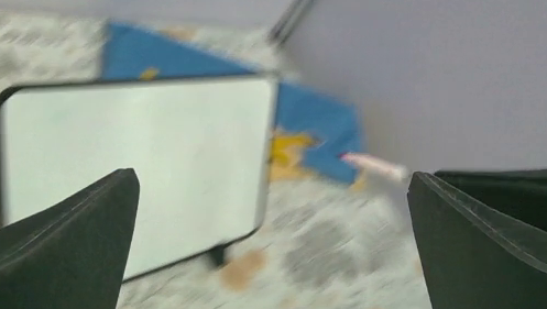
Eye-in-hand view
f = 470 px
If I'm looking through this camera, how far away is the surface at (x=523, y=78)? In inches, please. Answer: Approximately 28 in.
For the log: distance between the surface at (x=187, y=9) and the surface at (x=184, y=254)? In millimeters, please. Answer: Straight line: 501 mm.
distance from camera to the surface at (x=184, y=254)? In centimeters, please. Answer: 53 cm from the camera.
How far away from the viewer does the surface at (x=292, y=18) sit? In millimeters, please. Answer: Roughly 1012 mm from the viewpoint.
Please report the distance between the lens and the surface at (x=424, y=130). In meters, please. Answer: It's about 0.85 m away.
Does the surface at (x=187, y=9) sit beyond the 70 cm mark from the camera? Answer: Yes
